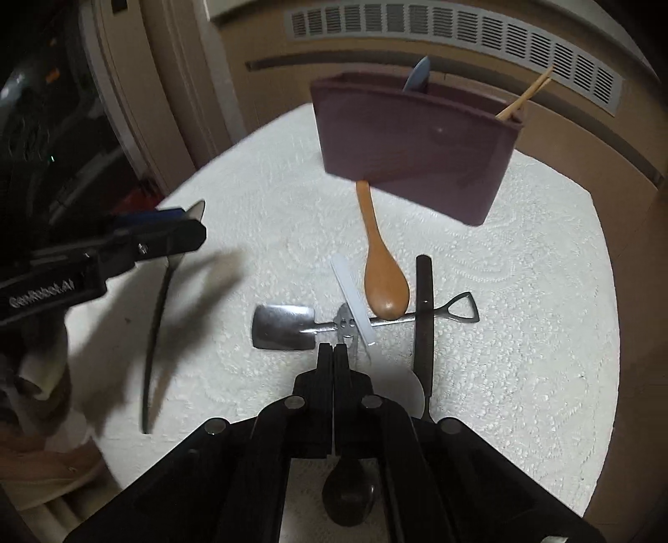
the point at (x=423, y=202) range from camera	22 cm.
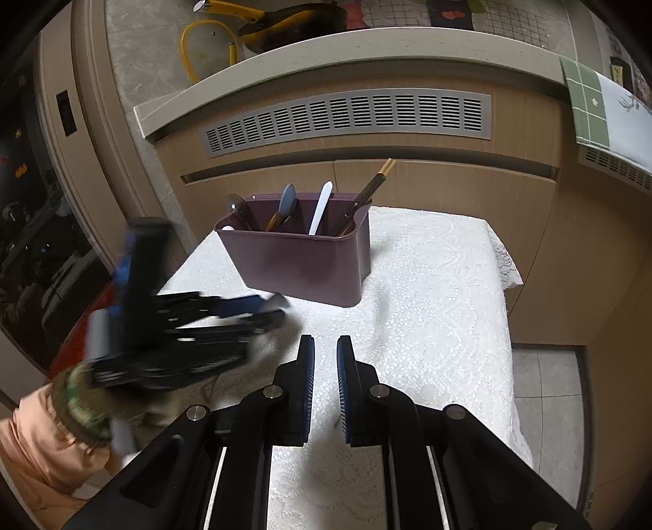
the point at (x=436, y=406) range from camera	19 cm.
